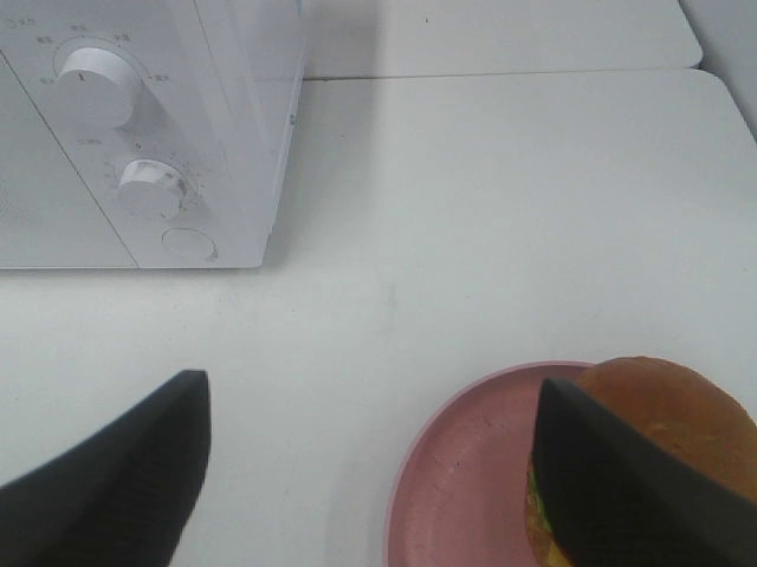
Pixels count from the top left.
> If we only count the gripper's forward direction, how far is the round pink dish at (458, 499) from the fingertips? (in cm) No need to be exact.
About 16 cm
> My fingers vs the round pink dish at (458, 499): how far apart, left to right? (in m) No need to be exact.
Right by 0.05 m
